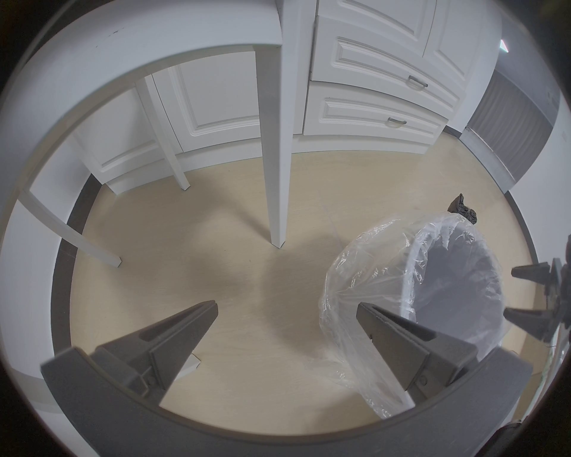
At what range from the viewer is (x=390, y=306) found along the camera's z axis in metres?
0.098

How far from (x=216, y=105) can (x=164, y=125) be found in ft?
0.539

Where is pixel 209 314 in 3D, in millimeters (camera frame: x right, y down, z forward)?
(-48, 54, 84)

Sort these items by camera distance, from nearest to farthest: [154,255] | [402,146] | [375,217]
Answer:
1. [154,255]
2. [375,217]
3. [402,146]

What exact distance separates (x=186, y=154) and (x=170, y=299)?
443mm

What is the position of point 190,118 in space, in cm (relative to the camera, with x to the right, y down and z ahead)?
(-26.6, -31.1, 33.3)

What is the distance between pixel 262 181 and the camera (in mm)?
475

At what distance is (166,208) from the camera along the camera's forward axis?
414 millimetres

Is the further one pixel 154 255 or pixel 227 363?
pixel 154 255

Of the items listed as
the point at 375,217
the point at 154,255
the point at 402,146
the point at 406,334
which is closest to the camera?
the point at 406,334

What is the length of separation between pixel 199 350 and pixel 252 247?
0.264m

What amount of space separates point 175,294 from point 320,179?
52.4cm

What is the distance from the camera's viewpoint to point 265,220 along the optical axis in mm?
405

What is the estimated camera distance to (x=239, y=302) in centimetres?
30.2

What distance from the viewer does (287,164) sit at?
0.170 meters

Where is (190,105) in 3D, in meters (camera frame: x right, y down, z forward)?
(-0.253, -0.332, 0.302)

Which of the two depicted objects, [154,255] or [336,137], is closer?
[154,255]

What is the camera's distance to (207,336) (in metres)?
0.261

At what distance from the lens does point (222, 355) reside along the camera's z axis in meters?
0.245

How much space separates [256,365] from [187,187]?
20.98 inches

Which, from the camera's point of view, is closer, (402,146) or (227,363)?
(227,363)

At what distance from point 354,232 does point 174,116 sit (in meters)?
0.593

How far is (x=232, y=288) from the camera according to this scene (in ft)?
1.036
